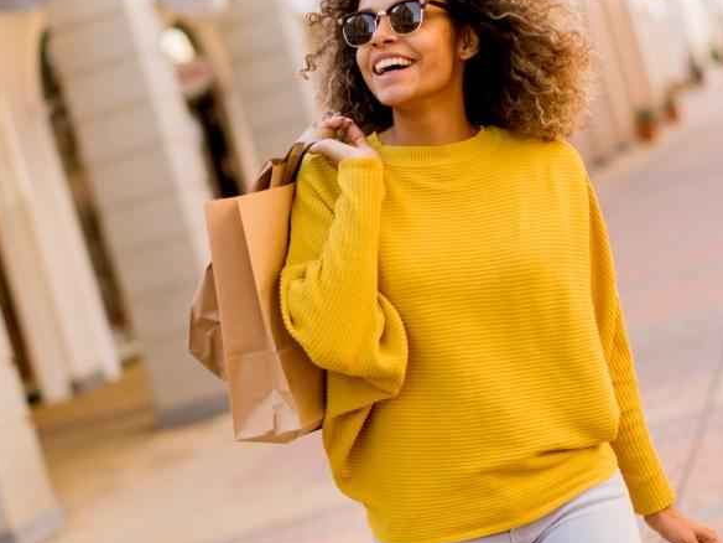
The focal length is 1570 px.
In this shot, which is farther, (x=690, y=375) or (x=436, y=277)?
(x=690, y=375)

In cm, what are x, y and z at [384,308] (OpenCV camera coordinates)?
(4, 6, 254)

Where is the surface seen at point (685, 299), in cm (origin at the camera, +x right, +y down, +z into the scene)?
(252, 22, 1229)

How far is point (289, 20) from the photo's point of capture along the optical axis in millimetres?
15575

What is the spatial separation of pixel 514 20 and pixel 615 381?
681mm

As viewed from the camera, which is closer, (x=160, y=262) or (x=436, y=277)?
(x=436, y=277)

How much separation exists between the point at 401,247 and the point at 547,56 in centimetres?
55

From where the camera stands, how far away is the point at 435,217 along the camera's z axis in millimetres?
2613

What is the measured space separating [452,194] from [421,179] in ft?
0.20

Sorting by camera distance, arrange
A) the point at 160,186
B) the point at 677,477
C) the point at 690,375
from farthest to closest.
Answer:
1. the point at 160,186
2. the point at 690,375
3. the point at 677,477

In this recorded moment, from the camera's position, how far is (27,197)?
17.1m

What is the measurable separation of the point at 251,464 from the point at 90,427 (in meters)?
4.39

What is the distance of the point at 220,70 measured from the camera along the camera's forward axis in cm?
2227

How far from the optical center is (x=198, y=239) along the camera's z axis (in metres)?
12.5

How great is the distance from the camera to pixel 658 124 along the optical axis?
43638mm

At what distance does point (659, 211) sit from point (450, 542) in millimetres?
18965

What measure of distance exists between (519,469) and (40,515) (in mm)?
6961

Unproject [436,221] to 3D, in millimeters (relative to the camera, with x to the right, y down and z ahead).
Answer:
(124, -83, 2607)

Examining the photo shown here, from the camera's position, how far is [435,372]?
256 centimetres

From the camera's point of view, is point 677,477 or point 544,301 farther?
point 677,477

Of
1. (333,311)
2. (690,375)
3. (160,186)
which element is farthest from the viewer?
(160,186)

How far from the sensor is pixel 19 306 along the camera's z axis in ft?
55.9

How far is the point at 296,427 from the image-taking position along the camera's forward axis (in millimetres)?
2593
